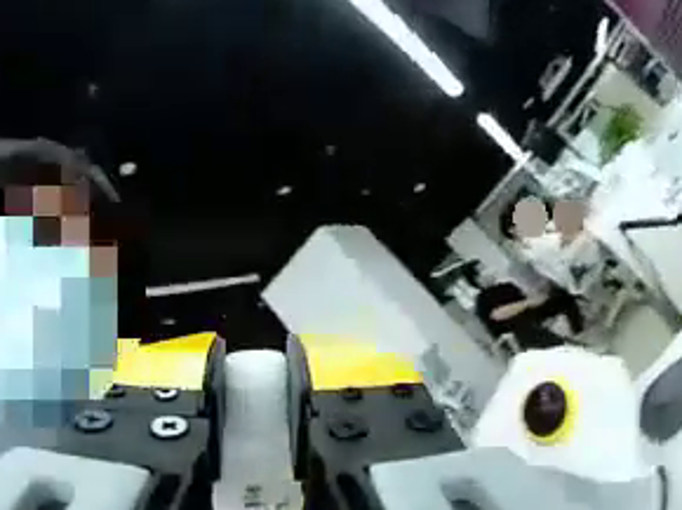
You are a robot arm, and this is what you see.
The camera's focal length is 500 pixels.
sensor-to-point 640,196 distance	576 mm
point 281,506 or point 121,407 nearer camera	point 121,407
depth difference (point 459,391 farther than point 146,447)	3830 mm
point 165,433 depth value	74 mm
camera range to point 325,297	4503 mm
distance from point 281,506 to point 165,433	41 mm
